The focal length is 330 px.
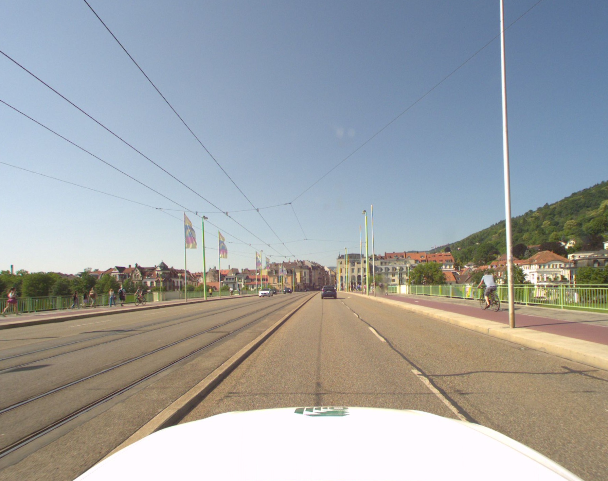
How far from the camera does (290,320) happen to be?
13670 mm

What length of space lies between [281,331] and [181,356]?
4115 mm

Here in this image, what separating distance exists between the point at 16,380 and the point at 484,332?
1092 cm

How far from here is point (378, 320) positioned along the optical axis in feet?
44.4

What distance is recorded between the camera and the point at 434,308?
16.0 metres

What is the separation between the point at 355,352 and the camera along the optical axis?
6985 millimetres

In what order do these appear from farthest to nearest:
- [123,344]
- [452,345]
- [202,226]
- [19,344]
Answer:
1. [202,226]
2. [19,344]
3. [123,344]
4. [452,345]

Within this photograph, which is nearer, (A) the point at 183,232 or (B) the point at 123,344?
(B) the point at 123,344

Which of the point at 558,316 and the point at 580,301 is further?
the point at 580,301

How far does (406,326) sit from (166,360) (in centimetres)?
781

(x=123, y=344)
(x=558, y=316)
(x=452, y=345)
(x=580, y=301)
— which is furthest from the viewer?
(x=580, y=301)

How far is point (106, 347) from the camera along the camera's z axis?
313 inches

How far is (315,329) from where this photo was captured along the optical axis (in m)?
10.7

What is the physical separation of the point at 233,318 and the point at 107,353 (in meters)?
7.43

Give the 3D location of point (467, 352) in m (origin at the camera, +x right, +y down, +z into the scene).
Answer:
(3.57, 2.39, 6.79)

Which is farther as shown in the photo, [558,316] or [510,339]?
[558,316]

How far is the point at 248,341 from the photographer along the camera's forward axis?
27.3 ft

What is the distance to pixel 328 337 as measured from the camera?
29.5 feet

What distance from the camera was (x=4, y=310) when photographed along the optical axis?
19.7 m

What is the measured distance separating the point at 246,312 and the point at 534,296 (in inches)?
577

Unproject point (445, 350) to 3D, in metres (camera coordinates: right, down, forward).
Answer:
(3.18, 2.43, 7.04)

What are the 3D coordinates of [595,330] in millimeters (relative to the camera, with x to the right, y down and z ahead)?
(7329, 2213, 7791)

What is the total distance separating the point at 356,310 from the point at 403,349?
462 inches
